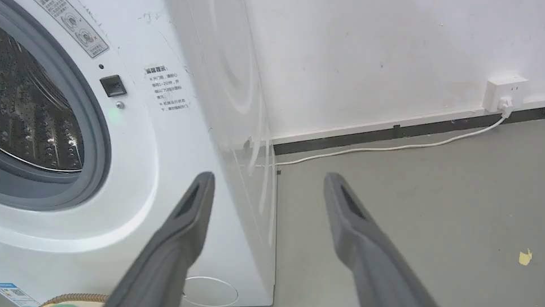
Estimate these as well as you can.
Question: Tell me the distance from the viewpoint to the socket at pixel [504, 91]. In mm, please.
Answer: 790 mm

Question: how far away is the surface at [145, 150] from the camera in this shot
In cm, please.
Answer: 33.8 cm

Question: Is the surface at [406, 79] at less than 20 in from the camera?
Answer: no

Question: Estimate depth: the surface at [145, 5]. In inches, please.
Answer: 9.2 in

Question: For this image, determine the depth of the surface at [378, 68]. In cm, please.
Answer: 78.6 cm

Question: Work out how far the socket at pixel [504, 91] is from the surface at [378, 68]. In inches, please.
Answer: 14.4 in

